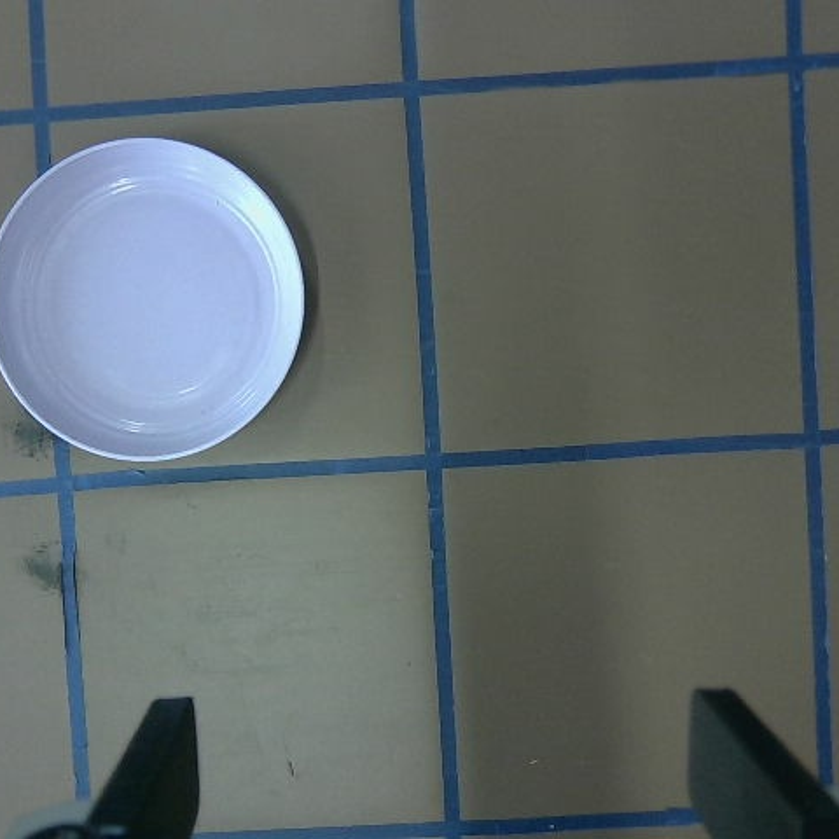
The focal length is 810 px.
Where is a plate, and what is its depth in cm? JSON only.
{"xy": [145, 278], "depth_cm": 52.1}
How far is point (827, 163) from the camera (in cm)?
51.1
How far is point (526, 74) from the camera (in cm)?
51.6
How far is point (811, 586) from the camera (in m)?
0.514
